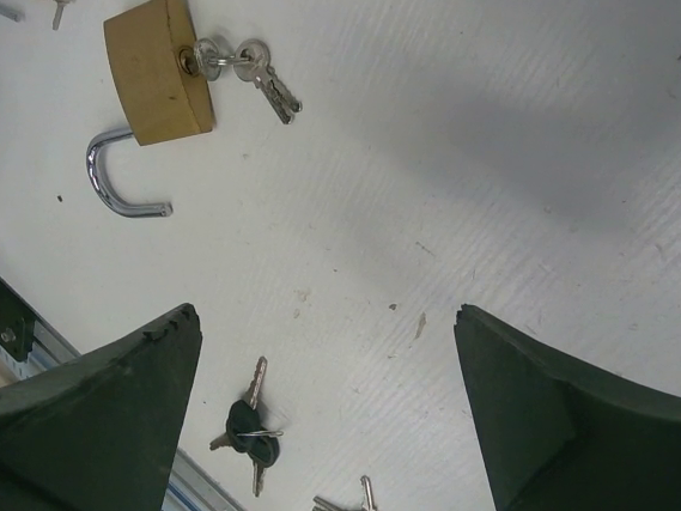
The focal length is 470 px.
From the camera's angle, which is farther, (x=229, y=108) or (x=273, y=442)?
(x=273, y=442)

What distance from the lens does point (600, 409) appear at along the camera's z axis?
0.235 ft

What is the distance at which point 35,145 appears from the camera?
0.329 meters

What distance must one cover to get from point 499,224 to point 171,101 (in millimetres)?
171

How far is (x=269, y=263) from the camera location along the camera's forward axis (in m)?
0.262

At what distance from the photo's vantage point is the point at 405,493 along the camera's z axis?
271 mm

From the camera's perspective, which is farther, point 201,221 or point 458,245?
point 201,221

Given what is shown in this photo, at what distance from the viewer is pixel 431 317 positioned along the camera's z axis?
22.6cm

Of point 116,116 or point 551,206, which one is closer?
point 551,206

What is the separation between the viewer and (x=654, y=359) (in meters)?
0.186

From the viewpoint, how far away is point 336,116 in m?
0.215

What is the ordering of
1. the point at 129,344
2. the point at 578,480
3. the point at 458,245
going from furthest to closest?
the point at 458,245 → the point at 129,344 → the point at 578,480

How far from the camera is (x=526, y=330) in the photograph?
0.676 ft

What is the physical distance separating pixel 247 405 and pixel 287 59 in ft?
0.687

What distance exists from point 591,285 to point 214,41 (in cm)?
20.7

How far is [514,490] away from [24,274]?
1.415 ft

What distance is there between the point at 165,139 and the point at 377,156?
0.120 m

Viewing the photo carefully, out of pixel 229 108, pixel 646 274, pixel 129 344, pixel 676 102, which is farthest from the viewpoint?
pixel 229 108

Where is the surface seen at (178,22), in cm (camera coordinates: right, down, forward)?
(-7.9, -11.4, 22.6)

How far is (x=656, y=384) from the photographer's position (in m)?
0.188

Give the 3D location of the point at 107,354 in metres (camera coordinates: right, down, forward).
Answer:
(-0.050, 0.021, 0.098)

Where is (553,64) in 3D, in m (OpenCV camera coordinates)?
(0.077, -0.069, 0.169)

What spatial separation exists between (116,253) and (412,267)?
218 millimetres
